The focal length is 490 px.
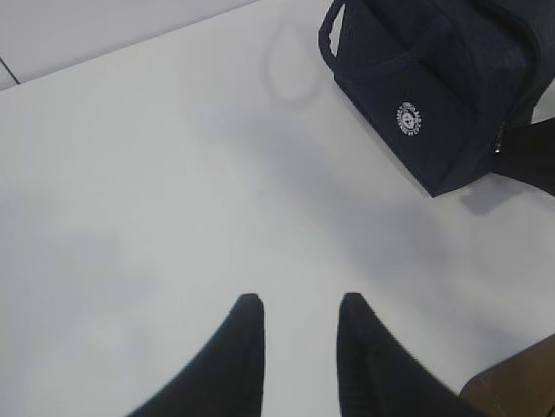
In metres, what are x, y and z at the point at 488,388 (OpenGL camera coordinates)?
(0.191, -0.162, -0.448)

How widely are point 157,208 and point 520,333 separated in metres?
0.41

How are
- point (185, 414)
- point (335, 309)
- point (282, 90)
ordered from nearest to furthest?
point (185, 414), point (335, 309), point (282, 90)

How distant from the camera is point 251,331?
97mm

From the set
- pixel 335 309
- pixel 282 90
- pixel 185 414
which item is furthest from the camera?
pixel 282 90

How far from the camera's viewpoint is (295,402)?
461 mm

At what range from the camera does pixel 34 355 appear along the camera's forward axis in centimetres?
51.2

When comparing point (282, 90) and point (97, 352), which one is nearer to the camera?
point (97, 352)

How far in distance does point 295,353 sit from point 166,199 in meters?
0.24

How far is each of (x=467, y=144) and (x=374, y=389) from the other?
1.423 feet

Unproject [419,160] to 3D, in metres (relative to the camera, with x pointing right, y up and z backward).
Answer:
(0.157, 0.054, -0.544)

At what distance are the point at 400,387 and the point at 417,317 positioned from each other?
432 millimetres

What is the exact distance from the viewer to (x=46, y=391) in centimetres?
49.2

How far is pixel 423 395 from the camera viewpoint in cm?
7.6

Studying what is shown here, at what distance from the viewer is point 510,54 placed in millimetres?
409

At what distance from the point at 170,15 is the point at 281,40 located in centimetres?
16.3

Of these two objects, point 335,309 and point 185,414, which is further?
point 335,309

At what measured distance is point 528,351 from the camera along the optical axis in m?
0.46

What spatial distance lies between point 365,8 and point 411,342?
33.1 cm

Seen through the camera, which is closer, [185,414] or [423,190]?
[185,414]

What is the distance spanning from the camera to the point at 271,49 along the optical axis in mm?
702

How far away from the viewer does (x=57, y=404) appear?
0.48 m

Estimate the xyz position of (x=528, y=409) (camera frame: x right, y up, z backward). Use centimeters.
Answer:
(22.2, -17.7, -43.7)
